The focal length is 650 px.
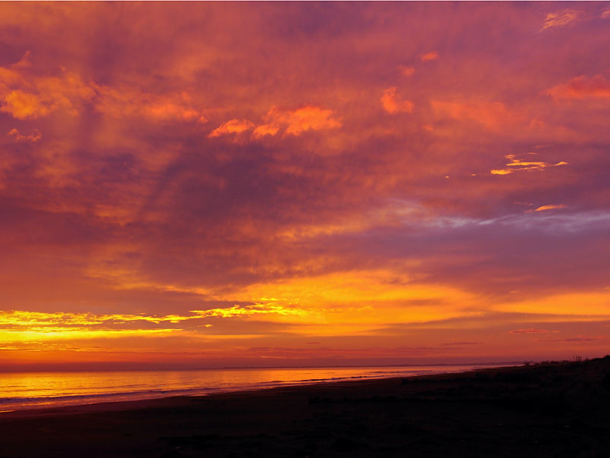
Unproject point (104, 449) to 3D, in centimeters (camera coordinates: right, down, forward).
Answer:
(-570, 645, 1778)

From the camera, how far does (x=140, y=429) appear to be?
2281 cm

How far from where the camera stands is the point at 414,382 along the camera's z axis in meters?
59.3

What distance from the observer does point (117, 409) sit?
34.6m

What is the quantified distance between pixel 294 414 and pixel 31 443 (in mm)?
11623

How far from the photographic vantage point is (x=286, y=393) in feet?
160

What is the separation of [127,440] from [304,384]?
56.8 m

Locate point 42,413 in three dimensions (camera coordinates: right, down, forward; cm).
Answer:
(-1390, 1011, 3228)

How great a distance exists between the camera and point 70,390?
71.4 meters

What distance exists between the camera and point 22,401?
48.0 meters

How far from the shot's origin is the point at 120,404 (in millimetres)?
40211

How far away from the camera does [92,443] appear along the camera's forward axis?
1889 cm

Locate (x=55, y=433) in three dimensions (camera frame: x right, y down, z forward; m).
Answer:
(-8.81, 7.46, 21.69)

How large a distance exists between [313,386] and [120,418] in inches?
1539

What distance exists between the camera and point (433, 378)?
7228cm
